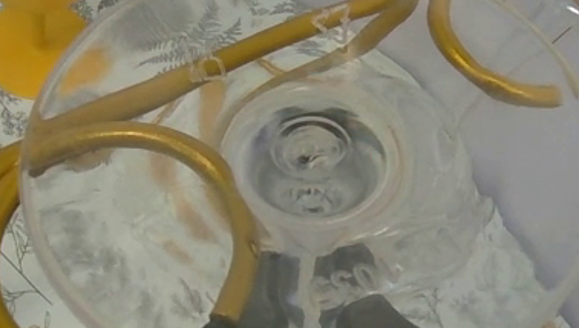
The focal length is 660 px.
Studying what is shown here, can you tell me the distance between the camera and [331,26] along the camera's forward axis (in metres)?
0.149

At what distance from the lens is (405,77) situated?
0.147 metres

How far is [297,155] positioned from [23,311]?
1.003 feet

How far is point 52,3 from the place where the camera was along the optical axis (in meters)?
0.355

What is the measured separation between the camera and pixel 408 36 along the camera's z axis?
14.5 centimetres

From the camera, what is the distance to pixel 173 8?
0.145 meters

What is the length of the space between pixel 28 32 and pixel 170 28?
13.59 inches

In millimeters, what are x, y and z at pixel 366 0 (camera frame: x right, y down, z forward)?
(17, -36, 146)

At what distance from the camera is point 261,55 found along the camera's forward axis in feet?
0.485

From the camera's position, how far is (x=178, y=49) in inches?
5.70

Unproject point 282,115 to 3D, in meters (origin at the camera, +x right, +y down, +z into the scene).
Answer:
(-0.001, -0.010, 0.145)

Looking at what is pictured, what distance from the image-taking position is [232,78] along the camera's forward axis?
146 millimetres

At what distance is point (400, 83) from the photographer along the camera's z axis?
14.7 centimetres

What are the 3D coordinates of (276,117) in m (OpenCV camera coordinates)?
(-0.003, -0.010, 0.144)
